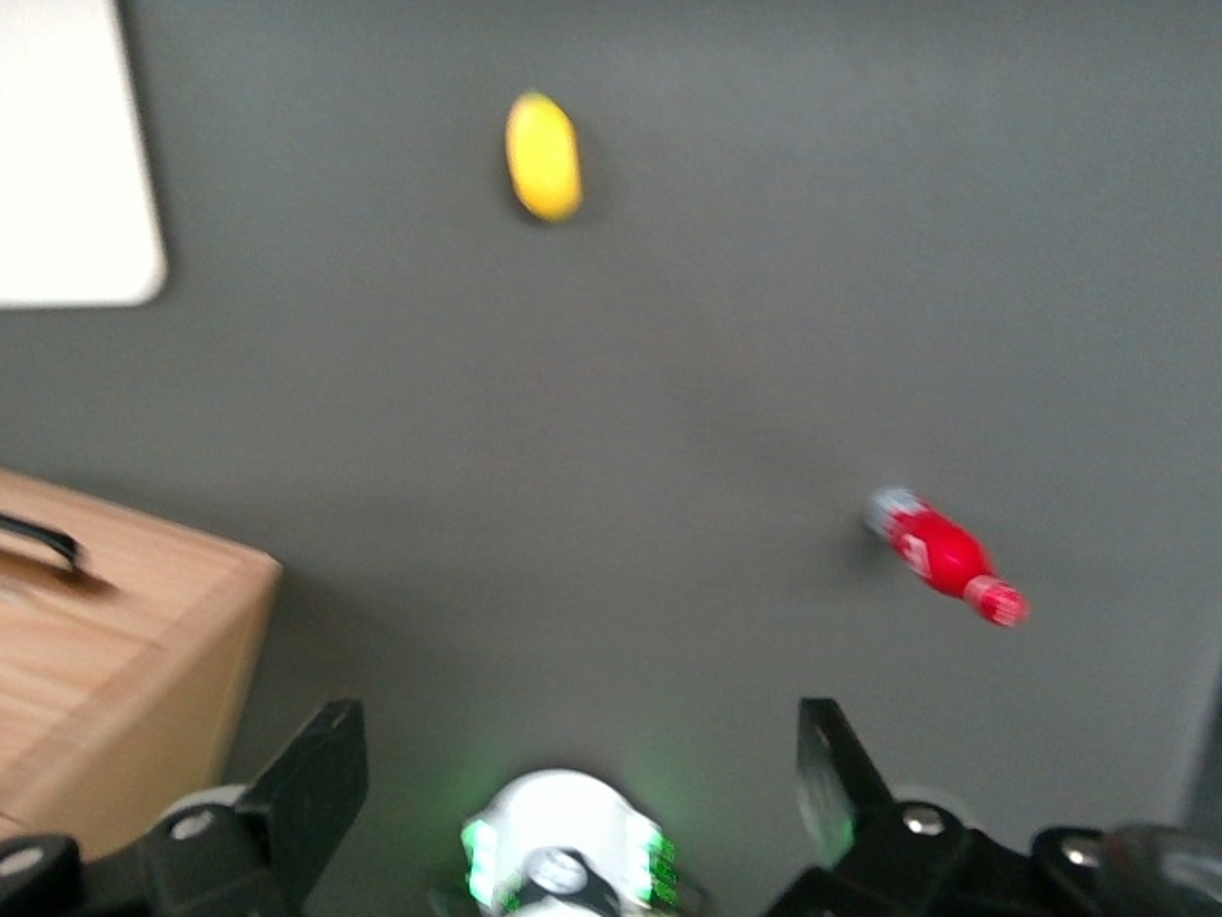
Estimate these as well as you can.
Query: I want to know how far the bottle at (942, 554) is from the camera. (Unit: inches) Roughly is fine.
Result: Approx. 21 in
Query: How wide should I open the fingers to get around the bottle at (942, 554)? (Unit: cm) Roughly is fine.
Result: Approx. 5 cm
